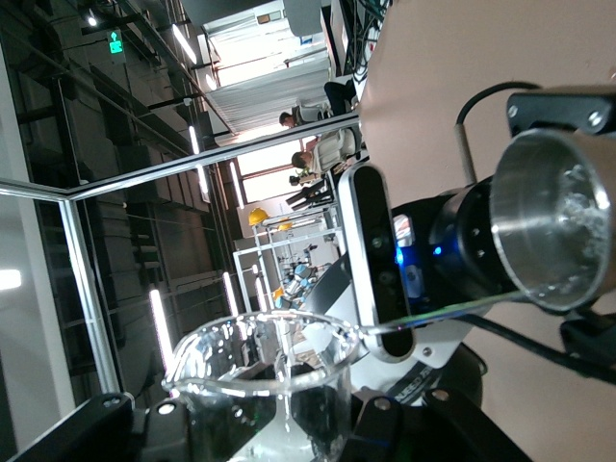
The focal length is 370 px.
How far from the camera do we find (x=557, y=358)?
0.546ft

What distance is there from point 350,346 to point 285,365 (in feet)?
0.099

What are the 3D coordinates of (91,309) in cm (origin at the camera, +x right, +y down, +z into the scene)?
(-80.5, 28.3, 136.3)

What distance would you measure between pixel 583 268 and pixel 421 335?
0.108 m

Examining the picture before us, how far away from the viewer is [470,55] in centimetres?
48.9

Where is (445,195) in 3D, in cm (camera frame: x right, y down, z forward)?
(8.0, -2.2, 22.2)

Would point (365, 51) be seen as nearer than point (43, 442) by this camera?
No

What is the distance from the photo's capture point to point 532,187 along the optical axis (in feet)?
0.465

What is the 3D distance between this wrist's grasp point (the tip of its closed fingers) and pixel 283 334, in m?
0.022

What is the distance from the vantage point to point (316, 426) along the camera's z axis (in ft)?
0.341

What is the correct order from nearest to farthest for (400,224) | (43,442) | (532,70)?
(43,442) → (400,224) → (532,70)

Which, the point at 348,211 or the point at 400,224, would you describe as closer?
the point at 348,211

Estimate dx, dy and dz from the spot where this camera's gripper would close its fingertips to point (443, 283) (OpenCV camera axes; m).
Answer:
(0.082, -0.033, 0.035)

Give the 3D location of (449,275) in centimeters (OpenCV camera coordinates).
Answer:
(7.3, 2.3, 19.4)

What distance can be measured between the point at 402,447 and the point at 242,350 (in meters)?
0.073

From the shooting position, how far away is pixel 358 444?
0.302 feet

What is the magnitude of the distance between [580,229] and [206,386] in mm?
135

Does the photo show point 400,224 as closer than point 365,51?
Yes

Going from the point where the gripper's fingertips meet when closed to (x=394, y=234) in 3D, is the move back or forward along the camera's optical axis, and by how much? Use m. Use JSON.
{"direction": "forward", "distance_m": 0.022}

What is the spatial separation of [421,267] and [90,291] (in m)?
1.483

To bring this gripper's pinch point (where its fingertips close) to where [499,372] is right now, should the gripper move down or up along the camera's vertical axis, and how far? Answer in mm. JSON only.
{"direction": "down", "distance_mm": 188}

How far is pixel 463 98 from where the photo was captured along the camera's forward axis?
539 millimetres

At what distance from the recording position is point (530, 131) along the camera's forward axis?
0.131 m

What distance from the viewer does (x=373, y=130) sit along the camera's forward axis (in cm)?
116.6

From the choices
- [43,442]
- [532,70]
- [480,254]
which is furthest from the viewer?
[532,70]

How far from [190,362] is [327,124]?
4.334 feet

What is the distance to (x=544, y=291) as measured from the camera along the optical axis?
14.1 cm
